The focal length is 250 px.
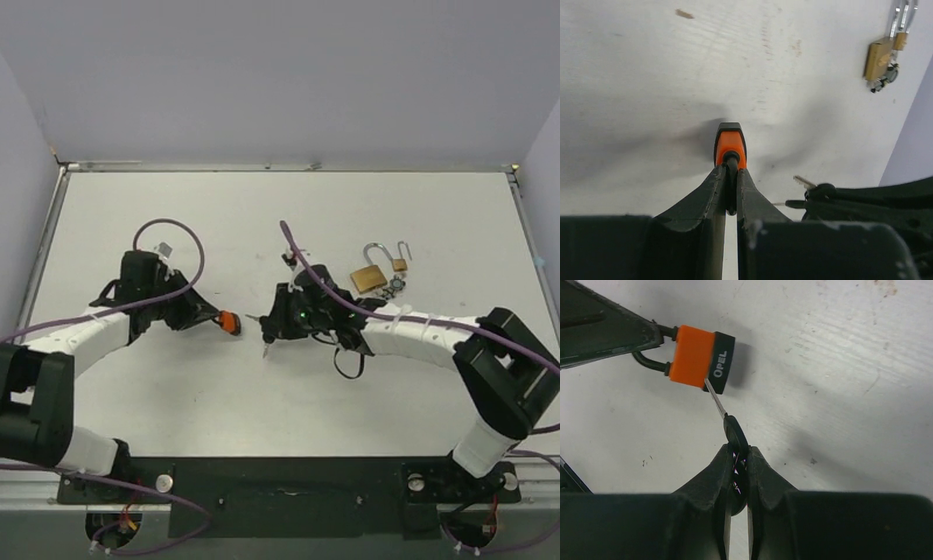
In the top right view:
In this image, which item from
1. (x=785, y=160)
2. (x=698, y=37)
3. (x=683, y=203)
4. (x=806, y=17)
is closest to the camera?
(x=683, y=203)

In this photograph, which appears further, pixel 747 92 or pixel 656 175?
pixel 747 92

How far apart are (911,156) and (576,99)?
826 mm

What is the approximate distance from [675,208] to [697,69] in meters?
0.12

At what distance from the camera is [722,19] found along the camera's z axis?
175mm

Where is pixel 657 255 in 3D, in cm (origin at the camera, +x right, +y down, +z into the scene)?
(-1.4, 1.9, 4.0)

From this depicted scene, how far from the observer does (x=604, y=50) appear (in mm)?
130

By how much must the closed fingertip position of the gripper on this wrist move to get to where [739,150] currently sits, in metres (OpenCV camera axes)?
(0.004, -0.012, 0.009)

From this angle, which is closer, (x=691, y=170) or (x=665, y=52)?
(x=665, y=52)

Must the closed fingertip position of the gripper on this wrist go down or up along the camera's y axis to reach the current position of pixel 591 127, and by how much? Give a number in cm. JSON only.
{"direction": "up", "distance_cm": 2.6}

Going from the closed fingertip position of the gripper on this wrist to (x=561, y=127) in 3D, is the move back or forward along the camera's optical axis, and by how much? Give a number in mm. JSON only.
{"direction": "back", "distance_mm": 21}

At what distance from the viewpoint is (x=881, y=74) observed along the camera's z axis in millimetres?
392

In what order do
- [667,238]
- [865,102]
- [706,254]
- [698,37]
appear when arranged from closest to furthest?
[667,238]
[706,254]
[698,37]
[865,102]

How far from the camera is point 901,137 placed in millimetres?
740

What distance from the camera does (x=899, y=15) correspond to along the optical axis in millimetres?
396

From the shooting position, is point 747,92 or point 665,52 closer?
point 665,52

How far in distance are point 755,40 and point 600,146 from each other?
13.7cm

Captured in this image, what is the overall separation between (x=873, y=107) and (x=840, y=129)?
124 mm

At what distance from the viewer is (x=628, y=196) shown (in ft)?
0.56

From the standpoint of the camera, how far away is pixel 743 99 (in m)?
0.22

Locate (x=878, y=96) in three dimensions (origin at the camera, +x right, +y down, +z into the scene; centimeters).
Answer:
(24.0, -7.9, 46.3)

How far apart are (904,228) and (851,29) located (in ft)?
0.76

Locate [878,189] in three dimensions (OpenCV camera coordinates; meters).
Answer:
(0.114, 0.043, 0.219)

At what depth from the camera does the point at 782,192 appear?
0.33 metres

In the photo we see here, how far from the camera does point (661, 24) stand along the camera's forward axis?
0.480 feet

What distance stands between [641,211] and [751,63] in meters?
0.14

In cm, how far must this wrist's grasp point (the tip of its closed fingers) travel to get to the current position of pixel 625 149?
7.0
